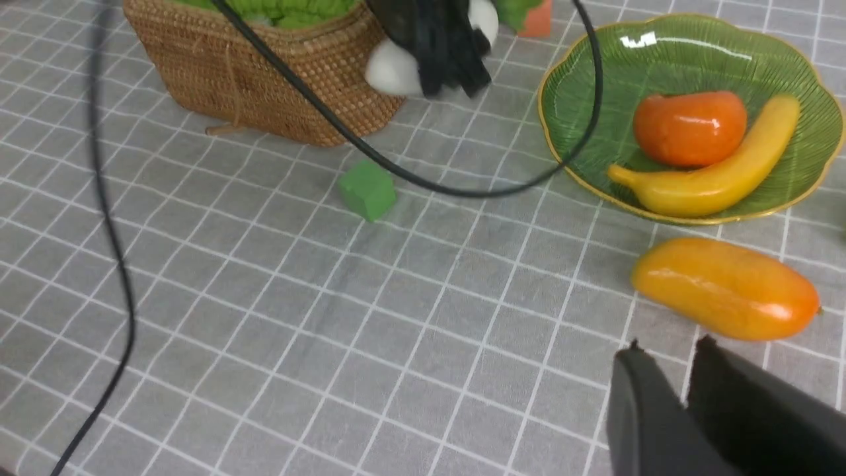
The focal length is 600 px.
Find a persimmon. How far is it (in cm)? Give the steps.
Pixel: (689, 124)
Opposite edges: (688, 94), (692, 166)
Apparent span = √((692 - 688)² + (166 - 94)²) = 72 px
Real span ≈ 5.8 cm
Depth = focal length × real span / apparent span = 600 × 5.8 / 72 = 48.3 cm
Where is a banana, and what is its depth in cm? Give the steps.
Pixel: (691, 194)
Opposite edges: (638, 199), (792, 134)
Apparent span = √((792 - 638)² + (199 - 134)²) = 167 px
Real span ≈ 14.3 cm
Depth = focal length × real span / apparent span = 600 × 14.3 / 167 = 51.4 cm
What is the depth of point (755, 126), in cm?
51.3
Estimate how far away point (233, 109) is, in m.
0.607
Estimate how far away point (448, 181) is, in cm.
55.9
